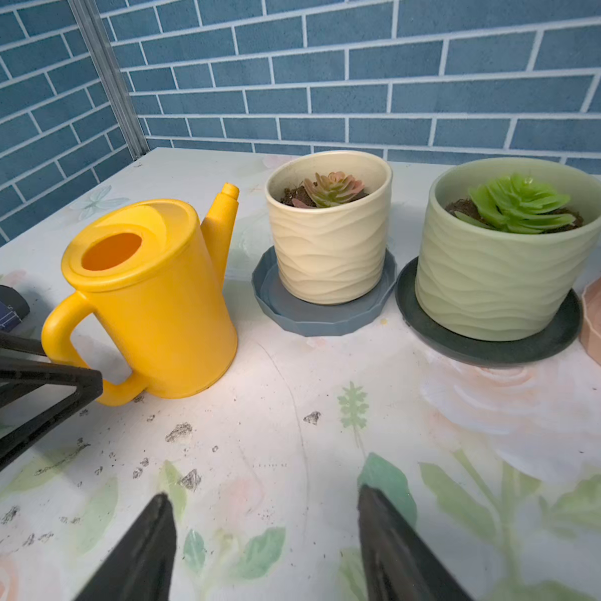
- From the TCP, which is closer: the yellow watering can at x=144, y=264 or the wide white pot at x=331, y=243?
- The yellow watering can
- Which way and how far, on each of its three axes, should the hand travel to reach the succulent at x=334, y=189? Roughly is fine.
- Right 63 millimeters, up 47 millimeters, forward 238 millimeters
